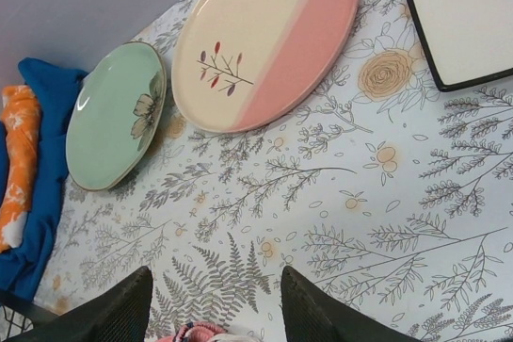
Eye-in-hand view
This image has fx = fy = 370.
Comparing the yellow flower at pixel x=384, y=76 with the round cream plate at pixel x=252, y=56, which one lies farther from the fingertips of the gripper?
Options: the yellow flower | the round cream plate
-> the round cream plate
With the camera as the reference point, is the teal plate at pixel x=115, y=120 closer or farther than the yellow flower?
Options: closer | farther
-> farther
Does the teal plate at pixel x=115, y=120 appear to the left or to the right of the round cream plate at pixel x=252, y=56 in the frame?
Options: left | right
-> left
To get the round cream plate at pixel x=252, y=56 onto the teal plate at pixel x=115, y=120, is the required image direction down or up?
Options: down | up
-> down
